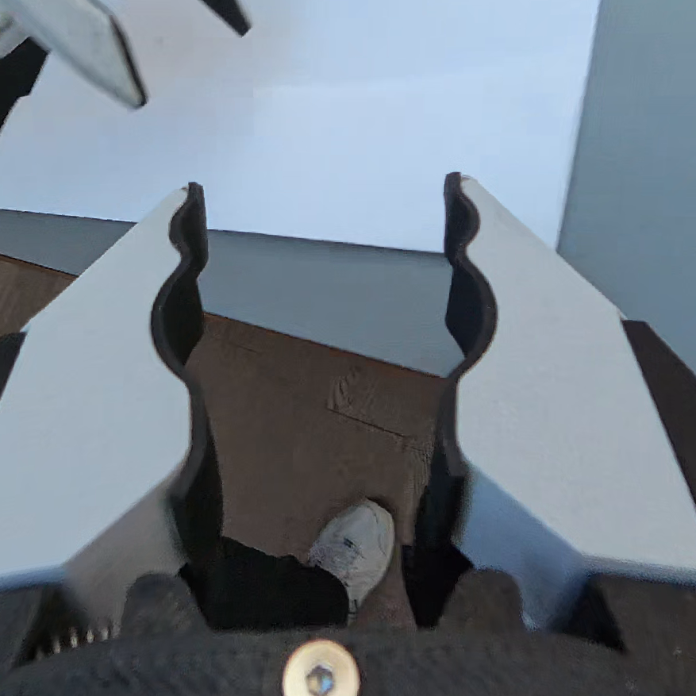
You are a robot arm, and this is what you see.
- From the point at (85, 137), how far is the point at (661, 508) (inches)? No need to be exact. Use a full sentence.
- Measured point to point, the point at (85, 137) and the point at (661, 508) are 12 inches apart.
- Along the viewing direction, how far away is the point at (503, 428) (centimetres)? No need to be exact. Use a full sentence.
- The point at (503, 428) sits 8 centimetres from the camera.
